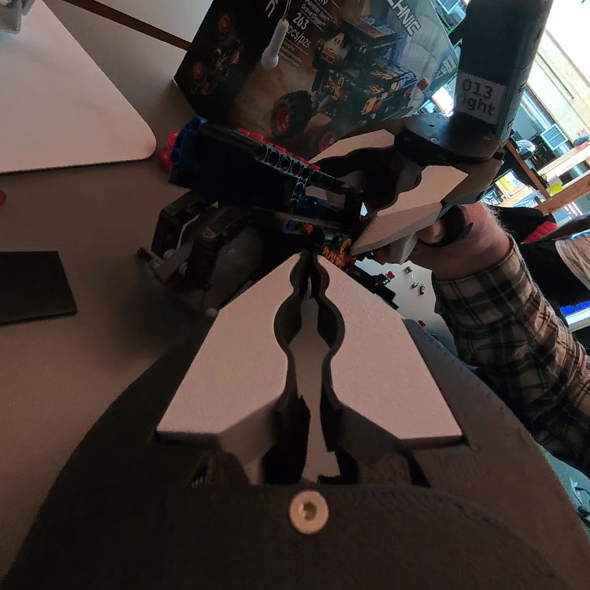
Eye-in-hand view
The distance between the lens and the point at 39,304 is 14.0 cm.
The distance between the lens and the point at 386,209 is 18.1 cm.
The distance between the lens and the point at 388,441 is 6.3 cm.
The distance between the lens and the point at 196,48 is 27.6 cm.
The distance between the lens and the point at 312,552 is 4.6 cm.
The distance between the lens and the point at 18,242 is 14.8 cm.
